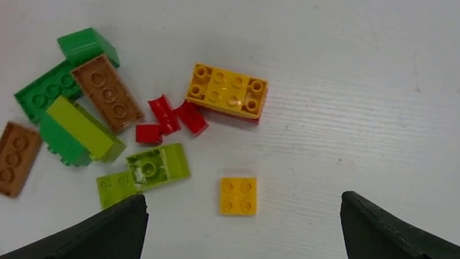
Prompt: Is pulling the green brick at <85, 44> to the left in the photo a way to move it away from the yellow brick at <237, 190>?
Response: Yes.

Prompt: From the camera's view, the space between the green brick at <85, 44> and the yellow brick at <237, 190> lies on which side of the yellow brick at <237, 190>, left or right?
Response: Left.

